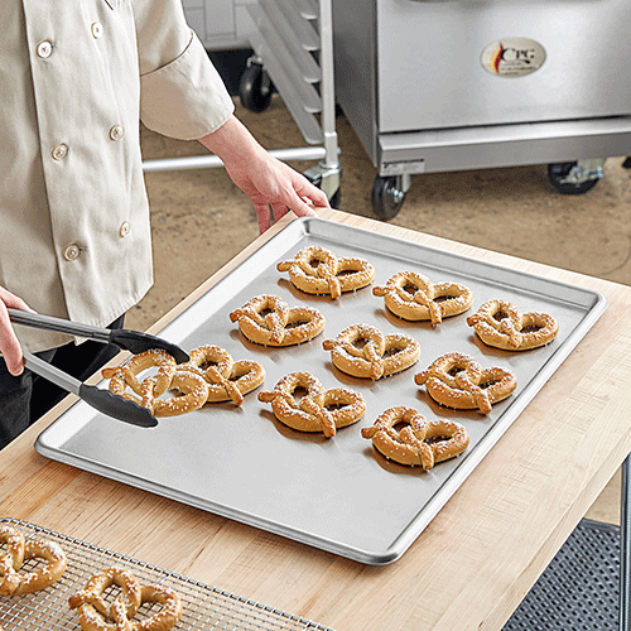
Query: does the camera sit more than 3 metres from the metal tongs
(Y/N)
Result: N
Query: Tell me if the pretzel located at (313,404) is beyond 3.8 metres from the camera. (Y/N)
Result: N
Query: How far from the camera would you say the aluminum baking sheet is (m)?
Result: 1.82
